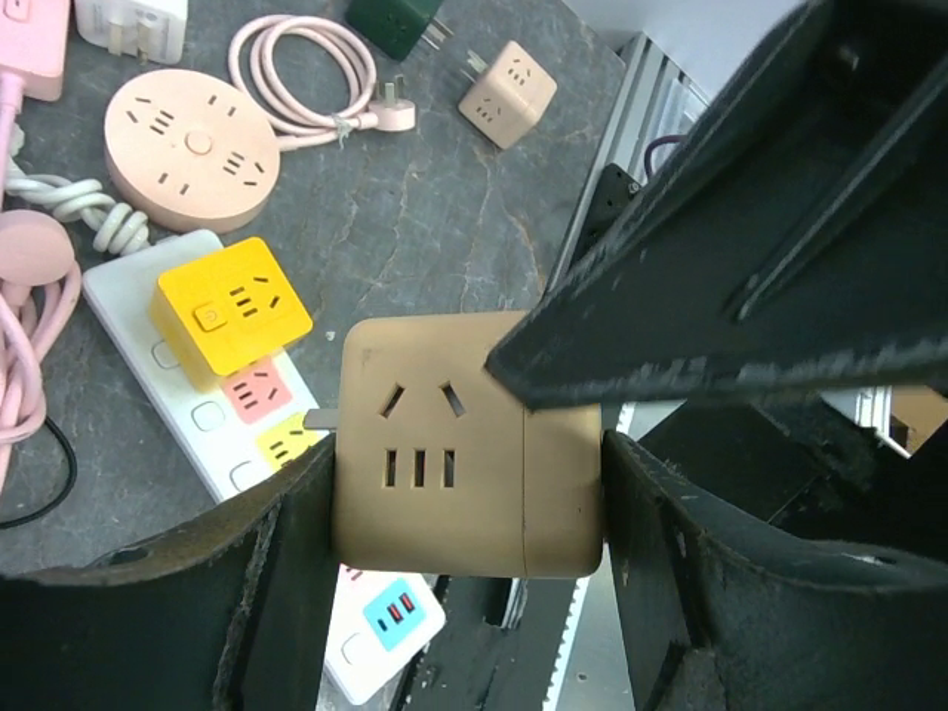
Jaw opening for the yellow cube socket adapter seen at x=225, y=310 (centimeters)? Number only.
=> 7.2
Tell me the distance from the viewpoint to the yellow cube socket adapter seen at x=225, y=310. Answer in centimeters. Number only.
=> 29.5
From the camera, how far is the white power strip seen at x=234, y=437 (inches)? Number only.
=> 13.4
